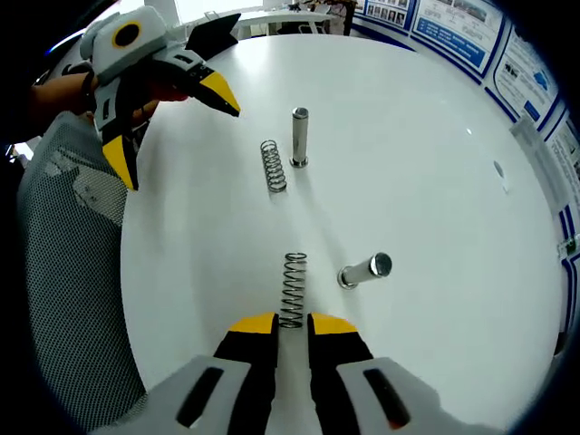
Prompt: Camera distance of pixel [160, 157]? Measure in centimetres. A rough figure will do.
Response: Around 18 centimetres

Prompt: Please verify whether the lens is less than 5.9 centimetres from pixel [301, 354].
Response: No

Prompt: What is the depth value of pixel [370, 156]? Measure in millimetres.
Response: Around 174 millimetres

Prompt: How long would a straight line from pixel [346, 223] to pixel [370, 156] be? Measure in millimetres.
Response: Around 81 millimetres

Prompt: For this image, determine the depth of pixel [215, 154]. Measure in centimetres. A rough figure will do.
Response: Around 18 centimetres

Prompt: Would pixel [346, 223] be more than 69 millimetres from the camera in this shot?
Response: Yes

